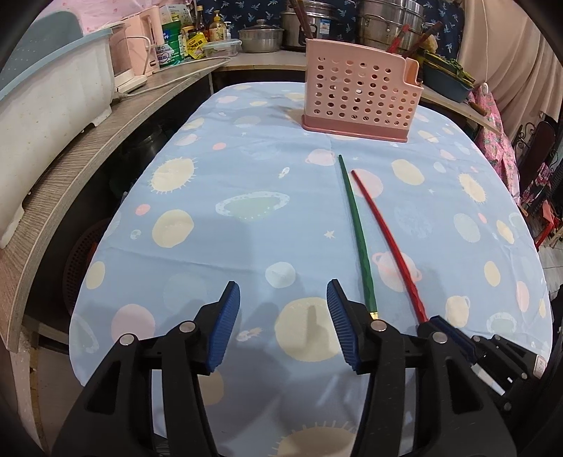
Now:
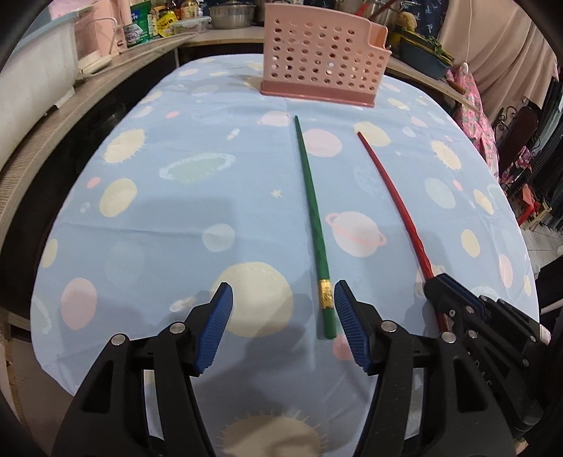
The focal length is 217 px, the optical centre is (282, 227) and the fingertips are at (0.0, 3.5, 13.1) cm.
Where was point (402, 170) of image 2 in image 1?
[435, 208]
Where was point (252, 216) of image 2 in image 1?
[309, 255]
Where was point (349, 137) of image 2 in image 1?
[389, 177]
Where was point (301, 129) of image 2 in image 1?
[346, 169]
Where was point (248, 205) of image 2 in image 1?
[305, 244]
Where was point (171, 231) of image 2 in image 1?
[233, 267]
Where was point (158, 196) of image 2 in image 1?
[216, 231]
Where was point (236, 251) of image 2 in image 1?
[296, 287]
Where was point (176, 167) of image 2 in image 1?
[231, 203]
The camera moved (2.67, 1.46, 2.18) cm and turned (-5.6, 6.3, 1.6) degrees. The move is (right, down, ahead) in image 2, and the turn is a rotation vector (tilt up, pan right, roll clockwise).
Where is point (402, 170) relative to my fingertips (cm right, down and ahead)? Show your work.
Match in image 1: (435, 208)
Lens distortion: too large to triangulate
Depth ~ 21.7 cm
Right of the camera ~ 13.9 cm
Down from the camera ~ -6.6 cm
Offset = (right, down, depth) - fingertips = (13.9, -6.6, 21.7) - (0.0, 3.5, 13.1) = (13.9, -10.1, 8.6) cm
If I closed now, would that point be between the fingertips? no
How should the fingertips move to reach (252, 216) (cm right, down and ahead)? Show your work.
Match in image 1: (309, 255)
Lens distortion: small
With the camera's turn undone = (309, 255) rotated by (5.6, -6.3, -1.6) degrees = (285, 233)
Shift in x = 285 - 252 = 33 px
Pixels from centre = 285 - 282 = 3 px
Depth = (focal length * move right - pixels from centre * move ahead) / shift = (217 * 2.67 - 3 * 2.18) / 33 = (579.39 - 6.54) / 33 = 572.85 / 33 = 17.4 cm
Right of the camera = (x - centre x) * depth / focal length = (252 - 282) * 17.4 / 217 = -2.4 cm
Down from the camera = (y - centre y) * depth / focal length = (216 - 227) * 17.4 / 217 = -0.9 cm
Offset = (right, down, depth) - fingertips = (-2.4, -0.9, 17.4) - (0.0, 3.5, 13.1) = (-2.4, -4.4, 4.3) cm
If I closed now, would that point be between the fingertips? no
